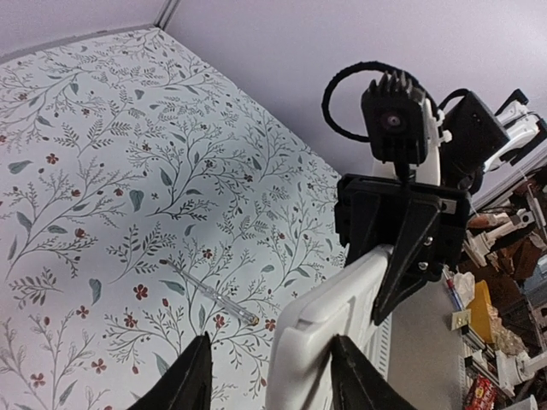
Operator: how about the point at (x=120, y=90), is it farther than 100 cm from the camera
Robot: Nope
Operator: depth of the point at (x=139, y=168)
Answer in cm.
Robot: 37 cm
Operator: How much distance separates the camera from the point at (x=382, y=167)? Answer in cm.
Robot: 20 cm
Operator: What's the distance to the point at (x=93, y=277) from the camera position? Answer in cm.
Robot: 26 cm
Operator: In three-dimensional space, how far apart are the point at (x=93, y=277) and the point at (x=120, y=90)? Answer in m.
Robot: 0.33 m
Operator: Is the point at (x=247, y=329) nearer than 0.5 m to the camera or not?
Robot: Yep
